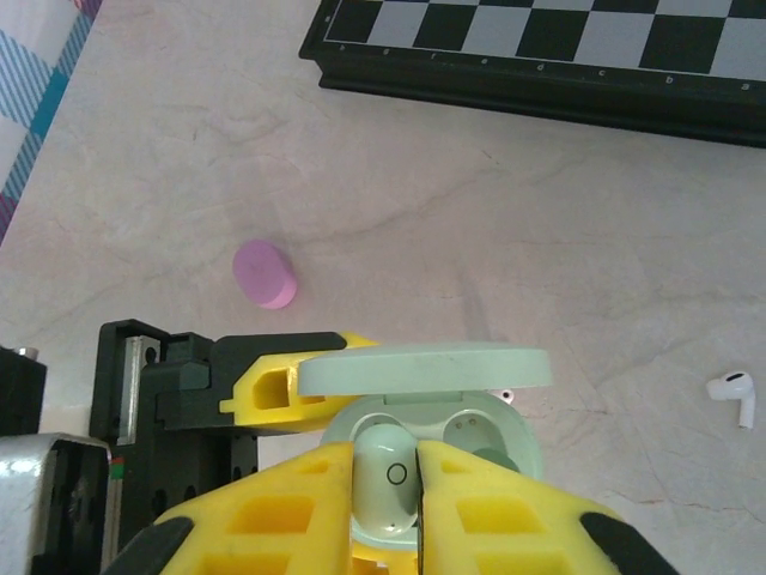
**What's the depth of the white earbud seen at [733, 393] in this frame?**
265 mm

**What's the distance from the claw tips to the mint-green earbud seen at [389, 473]?**
9 mm

**how much left or right till im lined up with the white earbud seen at [733, 393]**
200 mm right

